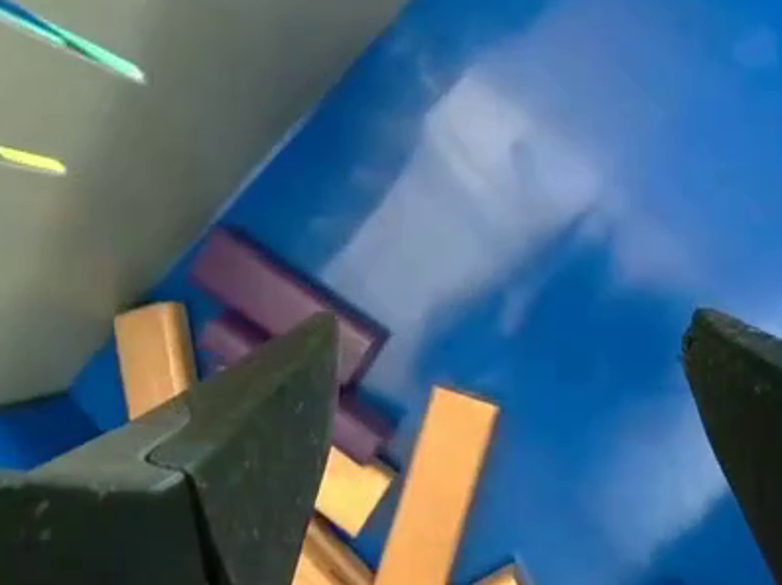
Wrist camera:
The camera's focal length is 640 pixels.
Which direction, left or right, is a sideways-moving arm going if it passes over the purple block at pixel (363,430) before the grey divider at pixel (245,52)? left
Suppose the planner mirrors the frame horizontally. Which side, left or right, holds the grey divider at pixel (245,52)? right
